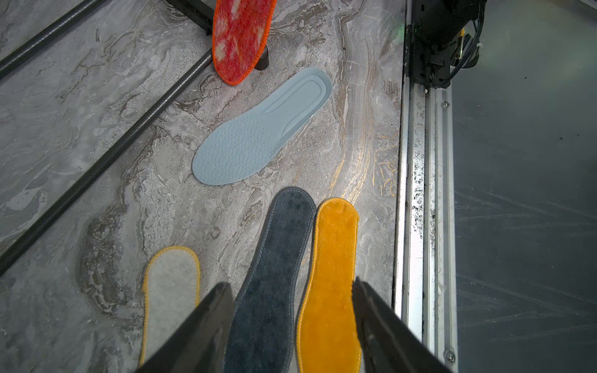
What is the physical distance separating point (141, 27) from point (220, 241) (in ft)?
1.084

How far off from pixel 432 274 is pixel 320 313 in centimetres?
16.8

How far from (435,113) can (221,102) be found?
35.2 centimetres

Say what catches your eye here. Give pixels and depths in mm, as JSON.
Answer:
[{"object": "dark navy insole", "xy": [274, 274], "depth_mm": 265}, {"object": "orange insole", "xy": [330, 274], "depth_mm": 272}]

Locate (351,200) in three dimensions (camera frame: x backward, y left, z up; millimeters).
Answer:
(-305, -84, -33)

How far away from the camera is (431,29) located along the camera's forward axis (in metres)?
0.358

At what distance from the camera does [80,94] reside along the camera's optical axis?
0.944 ft

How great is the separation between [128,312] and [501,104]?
2.100 feet

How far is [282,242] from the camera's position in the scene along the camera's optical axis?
0.903 feet

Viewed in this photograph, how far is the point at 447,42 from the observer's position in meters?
0.366

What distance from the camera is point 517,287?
0.302 metres

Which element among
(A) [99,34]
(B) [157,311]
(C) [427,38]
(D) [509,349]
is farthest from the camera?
(C) [427,38]

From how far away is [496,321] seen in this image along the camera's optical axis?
0.941 feet

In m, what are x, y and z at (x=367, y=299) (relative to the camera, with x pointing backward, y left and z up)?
(-0.079, -0.028, -0.044)

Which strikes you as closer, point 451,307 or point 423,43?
point 451,307

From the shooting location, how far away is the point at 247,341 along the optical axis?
0.807ft

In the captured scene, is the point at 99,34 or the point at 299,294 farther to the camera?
the point at 99,34

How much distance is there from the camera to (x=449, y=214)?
0.316 m
